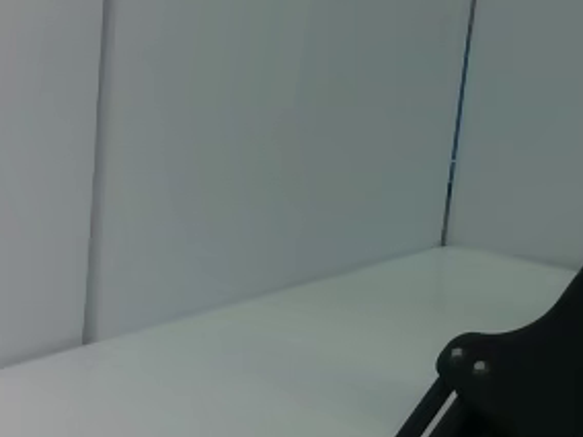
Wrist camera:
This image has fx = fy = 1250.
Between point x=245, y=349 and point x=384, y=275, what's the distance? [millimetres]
199
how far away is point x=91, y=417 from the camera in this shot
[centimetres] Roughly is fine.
55
